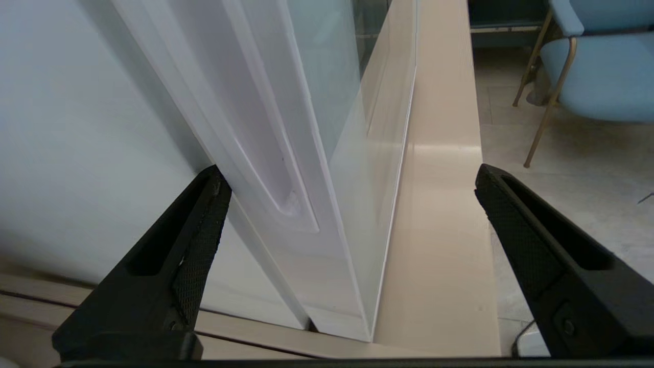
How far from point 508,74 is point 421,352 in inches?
83.60

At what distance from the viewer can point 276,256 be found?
0.148 meters

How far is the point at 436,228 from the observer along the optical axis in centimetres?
32.5

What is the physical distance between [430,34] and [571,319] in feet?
1.985

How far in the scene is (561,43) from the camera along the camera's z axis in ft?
3.989

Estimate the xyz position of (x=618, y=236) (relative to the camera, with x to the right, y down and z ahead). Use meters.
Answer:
(1.112, 0.195, 1.274)

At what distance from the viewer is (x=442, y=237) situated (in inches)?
12.47

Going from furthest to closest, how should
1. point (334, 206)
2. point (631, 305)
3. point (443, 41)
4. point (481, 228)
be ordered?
point (443, 41)
point (481, 228)
point (334, 206)
point (631, 305)

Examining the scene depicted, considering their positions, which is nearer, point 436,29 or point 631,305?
point 631,305

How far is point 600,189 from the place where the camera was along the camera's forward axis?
1411 millimetres

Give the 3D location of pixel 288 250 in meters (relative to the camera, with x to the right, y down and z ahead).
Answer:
(-0.017, 0.027, 0.140)

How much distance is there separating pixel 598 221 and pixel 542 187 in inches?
9.04

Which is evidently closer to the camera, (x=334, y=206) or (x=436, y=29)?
(x=334, y=206)

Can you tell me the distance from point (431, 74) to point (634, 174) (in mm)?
1505

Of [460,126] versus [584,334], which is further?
[460,126]

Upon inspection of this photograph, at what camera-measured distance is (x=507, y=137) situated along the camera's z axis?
1655mm

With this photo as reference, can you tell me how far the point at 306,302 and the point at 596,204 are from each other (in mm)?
1625

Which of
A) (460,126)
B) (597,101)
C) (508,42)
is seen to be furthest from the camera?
(508,42)

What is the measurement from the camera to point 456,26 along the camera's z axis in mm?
590

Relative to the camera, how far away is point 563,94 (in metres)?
1.205

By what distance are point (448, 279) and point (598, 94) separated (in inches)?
48.55

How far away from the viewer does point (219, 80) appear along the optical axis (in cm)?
8.0

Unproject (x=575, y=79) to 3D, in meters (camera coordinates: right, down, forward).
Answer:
(0.867, -0.377, 1.170)
